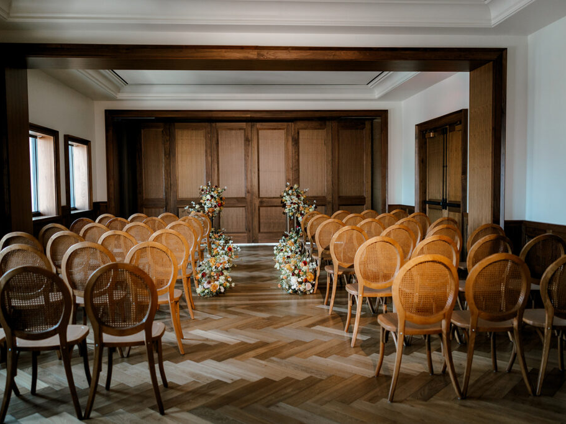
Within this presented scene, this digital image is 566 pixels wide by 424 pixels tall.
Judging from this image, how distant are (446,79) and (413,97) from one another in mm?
1603

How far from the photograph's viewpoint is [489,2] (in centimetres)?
511

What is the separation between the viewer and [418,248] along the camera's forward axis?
3.70m

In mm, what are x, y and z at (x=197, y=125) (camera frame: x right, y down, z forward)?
(-2056, -2084, 10676)

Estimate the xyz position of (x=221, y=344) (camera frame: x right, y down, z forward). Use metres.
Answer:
(-0.53, 1.14, 3.85)

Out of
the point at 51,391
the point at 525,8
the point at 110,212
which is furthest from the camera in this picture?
the point at 110,212

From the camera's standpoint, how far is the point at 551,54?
5259mm

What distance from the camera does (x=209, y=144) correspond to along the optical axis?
1074 centimetres

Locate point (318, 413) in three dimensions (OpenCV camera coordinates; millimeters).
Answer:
(211, 1208, 2678)

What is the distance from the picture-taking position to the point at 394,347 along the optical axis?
3.76 m

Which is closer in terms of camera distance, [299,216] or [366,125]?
[299,216]

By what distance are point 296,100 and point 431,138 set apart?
3.03 m

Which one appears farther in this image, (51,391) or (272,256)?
(272,256)

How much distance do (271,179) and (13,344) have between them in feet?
28.0

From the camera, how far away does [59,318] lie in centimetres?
261

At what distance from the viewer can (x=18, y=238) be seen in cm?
427

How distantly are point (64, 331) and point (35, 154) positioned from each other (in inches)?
226

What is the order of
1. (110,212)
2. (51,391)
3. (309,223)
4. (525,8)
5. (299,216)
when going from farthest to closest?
(110,212) → (299,216) → (309,223) → (525,8) → (51,391)

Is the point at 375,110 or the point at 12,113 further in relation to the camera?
the point at 375,110

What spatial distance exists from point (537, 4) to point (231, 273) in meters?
5.24

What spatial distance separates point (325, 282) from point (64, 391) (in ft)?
13.1

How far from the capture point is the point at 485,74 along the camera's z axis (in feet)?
19.0

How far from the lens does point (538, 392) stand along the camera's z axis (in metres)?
2.91
